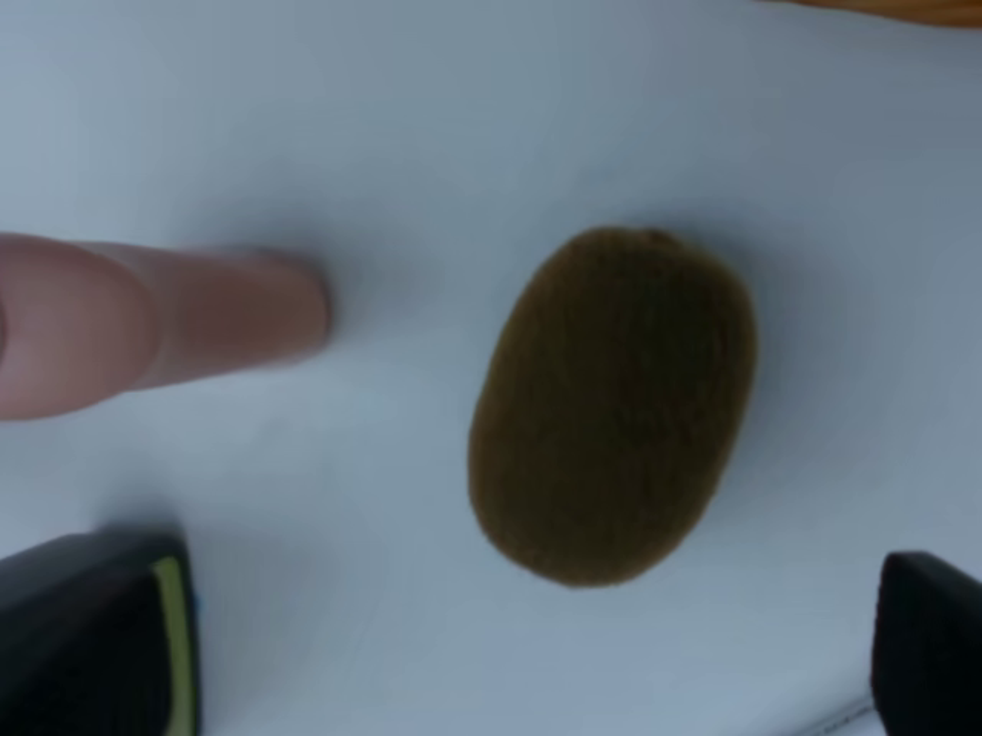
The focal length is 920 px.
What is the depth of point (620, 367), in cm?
18.2
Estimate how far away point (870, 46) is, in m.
0.206
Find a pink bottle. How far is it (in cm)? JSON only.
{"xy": [138, 322], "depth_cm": 15.0}
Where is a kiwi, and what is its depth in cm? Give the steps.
Position in the image: (614, 407)
Opposite edges: (490, 362), (729, 452)
Apparent size = √((729 − 490)² + (452 − 362)²) = 255 px
Actual size ≈ 5.3 cm
Depth = focal length × actual size ÷ apparent size = 920 × 5.3 ÷ 255 = 19.1 cm
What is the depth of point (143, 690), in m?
0.112
